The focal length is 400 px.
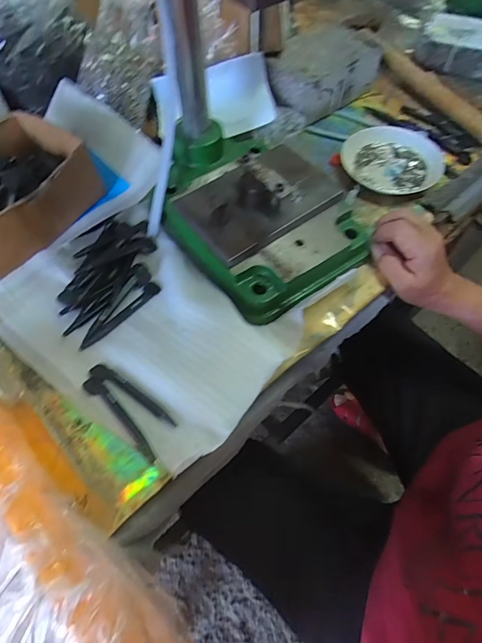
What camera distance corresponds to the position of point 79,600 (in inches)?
9.76

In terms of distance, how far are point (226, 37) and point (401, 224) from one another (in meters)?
0.309

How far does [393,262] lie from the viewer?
0.394 meters

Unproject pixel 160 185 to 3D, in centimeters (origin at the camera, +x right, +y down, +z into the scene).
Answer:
(-9.1, -15.4, 44.9)

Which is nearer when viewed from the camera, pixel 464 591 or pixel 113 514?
pixel 464 591

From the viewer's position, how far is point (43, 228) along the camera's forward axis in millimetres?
414

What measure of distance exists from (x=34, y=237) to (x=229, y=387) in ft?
0.848

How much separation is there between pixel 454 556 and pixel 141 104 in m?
0.556

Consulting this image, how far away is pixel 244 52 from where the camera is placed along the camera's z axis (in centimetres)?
48.5

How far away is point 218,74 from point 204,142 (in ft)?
0.381

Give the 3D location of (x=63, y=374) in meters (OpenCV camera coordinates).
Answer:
(-0.162, 0.048, 0.361)

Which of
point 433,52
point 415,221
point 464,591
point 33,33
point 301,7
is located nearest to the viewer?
point 464,591

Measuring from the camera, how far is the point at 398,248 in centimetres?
39.1

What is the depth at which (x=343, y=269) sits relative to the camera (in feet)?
1.324

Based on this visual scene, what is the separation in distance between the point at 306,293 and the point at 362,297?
59 mm

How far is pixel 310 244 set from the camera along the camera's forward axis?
38.7 centimetres

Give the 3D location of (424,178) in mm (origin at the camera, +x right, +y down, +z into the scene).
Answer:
(213, -165, 459)

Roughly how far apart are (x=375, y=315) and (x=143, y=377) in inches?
9.34

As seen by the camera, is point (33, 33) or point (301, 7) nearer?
point (33, 33)

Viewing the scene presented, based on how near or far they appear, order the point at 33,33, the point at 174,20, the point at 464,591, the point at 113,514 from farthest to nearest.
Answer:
the point at 33,33 > the point at 174,20 > the point at 113,514 > the point at 464,591

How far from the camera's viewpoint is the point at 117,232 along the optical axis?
1.449ft

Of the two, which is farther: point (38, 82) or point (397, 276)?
point (38, 82)

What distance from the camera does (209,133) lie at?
1.424 ft
